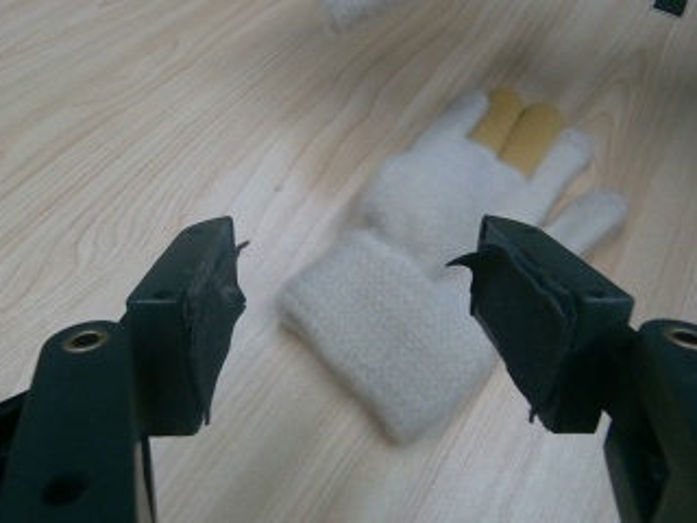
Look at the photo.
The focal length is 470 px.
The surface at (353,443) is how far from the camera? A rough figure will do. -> 17 cm
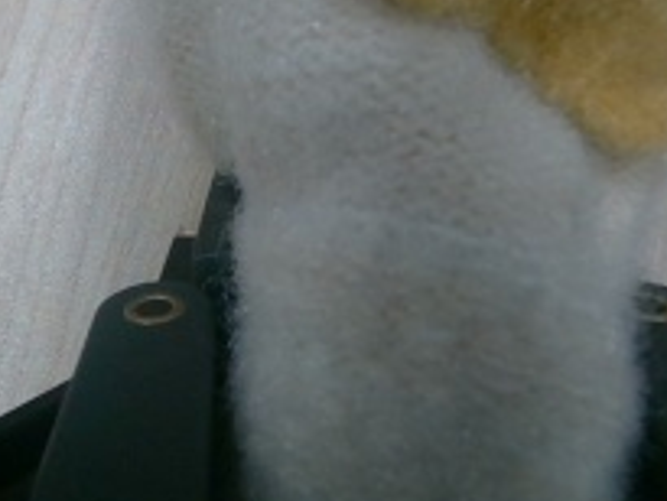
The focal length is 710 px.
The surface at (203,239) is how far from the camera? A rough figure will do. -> 10 cm
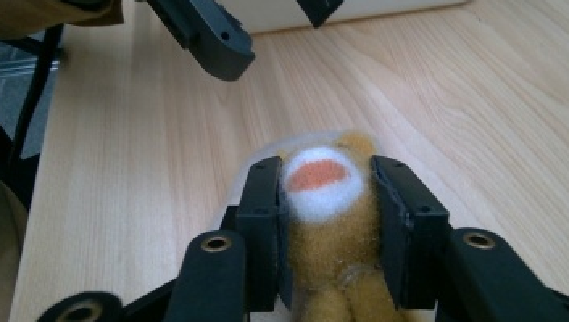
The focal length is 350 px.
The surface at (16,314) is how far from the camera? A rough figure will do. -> 18 cm
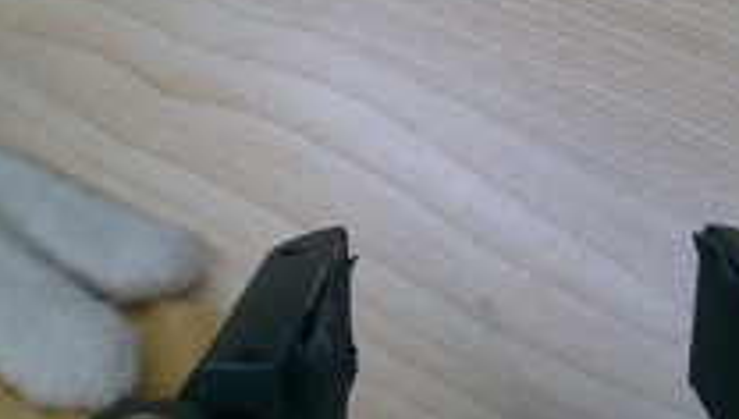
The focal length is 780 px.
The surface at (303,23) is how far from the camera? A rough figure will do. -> 19 cm
